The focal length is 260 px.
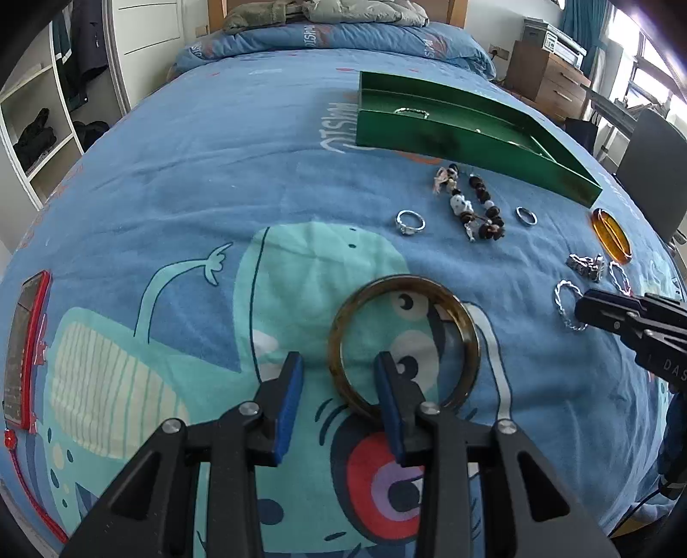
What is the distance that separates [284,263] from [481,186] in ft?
0.534

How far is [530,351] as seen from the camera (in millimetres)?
119

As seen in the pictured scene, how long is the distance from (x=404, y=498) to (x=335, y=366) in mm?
70

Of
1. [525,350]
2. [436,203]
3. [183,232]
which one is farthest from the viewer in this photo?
[436,203]

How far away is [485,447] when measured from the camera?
62 mm

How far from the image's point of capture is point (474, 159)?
19.5 cm

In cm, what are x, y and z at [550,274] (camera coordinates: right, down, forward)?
(15.1, -1.1, 14.4)

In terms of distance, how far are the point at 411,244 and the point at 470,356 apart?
0.072 m

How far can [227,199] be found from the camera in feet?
0.540

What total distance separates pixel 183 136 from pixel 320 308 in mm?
281

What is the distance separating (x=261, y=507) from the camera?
0.268 ft

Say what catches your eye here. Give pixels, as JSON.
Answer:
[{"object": "chair", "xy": [652, 171]}, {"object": "dark brown-green bangle", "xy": [403, 343]}, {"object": "red-edged phone", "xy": [25, 348]}]

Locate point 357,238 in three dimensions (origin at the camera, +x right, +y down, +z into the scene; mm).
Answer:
(10, -29, 149)

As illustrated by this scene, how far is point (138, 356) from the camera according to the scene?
11.0 cm

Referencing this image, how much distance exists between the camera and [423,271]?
141 millimetres

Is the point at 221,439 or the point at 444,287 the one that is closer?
the point at 221,439

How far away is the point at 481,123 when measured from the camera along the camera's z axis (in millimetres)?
281

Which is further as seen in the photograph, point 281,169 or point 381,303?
point 281,169
